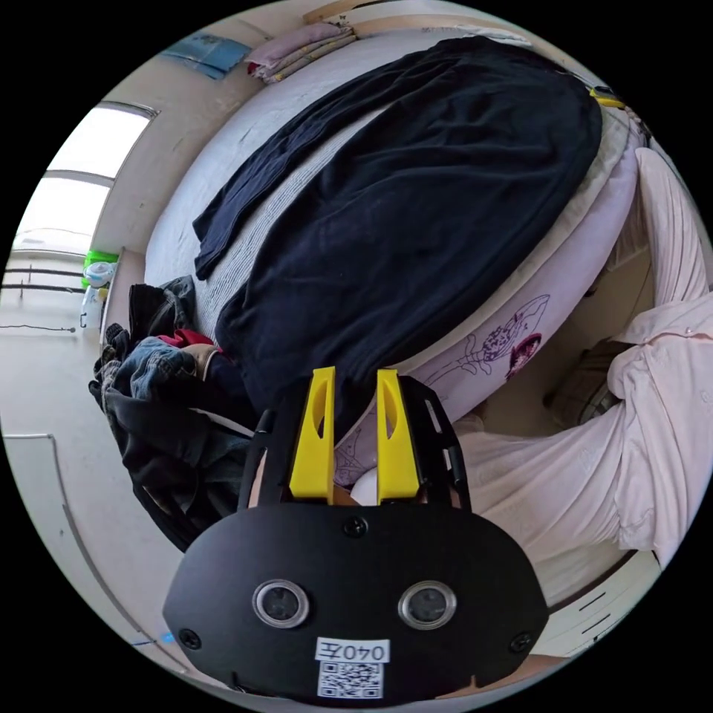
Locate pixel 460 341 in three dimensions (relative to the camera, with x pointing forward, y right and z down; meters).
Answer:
(0.190, 0.098, -0.022)

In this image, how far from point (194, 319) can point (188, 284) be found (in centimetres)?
12.2

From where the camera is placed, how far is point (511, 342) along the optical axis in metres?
0.174

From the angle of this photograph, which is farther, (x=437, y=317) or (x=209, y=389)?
(x=209, y=389)

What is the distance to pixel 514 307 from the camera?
0.554 feet

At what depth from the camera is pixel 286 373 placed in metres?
0.252

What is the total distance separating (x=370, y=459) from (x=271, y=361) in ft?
0.577

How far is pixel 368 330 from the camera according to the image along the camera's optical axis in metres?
0.215

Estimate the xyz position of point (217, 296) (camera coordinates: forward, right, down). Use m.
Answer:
(0.365, -0.297, -0.140)

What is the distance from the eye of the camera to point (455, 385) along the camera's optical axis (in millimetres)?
201

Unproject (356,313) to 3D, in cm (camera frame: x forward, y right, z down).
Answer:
(21.8, -0.3, -5.4)

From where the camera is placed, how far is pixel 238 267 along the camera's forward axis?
0.328 meters

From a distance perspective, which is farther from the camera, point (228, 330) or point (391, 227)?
point (228, 330)

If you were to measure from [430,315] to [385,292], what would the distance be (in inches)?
2.04

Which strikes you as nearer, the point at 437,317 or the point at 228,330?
the point at 437,317

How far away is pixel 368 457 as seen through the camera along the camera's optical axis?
0.237m

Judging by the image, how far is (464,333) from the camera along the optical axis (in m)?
0.187

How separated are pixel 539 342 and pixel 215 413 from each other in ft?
1.280

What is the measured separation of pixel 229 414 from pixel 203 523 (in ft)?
0.541

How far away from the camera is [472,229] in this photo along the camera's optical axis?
0.170m

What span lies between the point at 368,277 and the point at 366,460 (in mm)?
210
